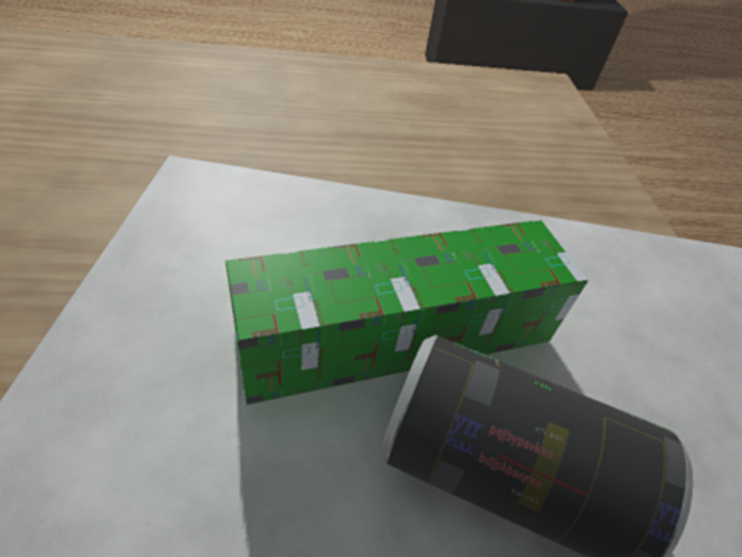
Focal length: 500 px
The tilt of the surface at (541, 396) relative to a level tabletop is 13°.
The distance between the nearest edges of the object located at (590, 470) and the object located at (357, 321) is 0.7cm.
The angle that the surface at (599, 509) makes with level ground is 51°.
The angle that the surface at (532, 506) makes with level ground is 72°.
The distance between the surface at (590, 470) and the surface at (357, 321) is 11.8cm.
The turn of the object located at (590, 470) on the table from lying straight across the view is 23°.
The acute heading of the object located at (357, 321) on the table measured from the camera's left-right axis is 17°.
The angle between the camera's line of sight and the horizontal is 47°.
